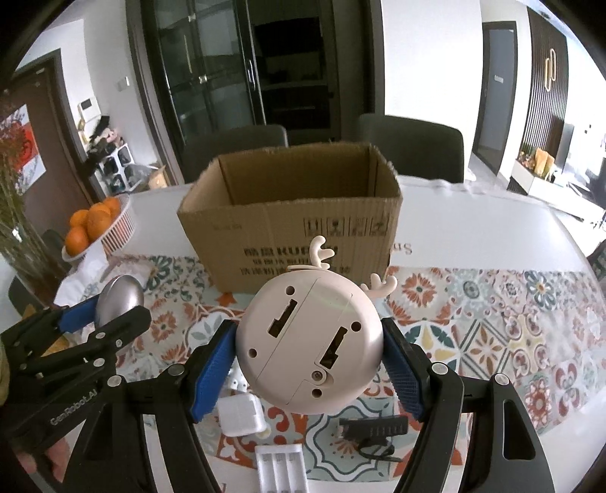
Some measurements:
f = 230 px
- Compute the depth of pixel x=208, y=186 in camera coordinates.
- Estimated at 29 centimetres.
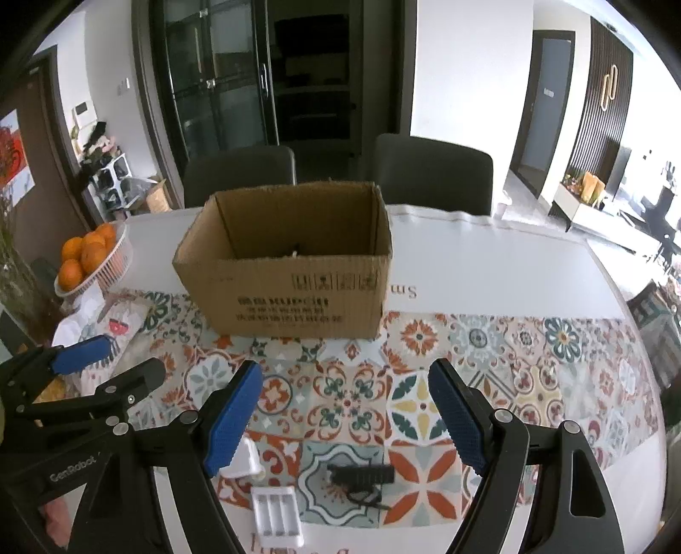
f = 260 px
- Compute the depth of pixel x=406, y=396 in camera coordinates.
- Estimated at 29 centimetres.
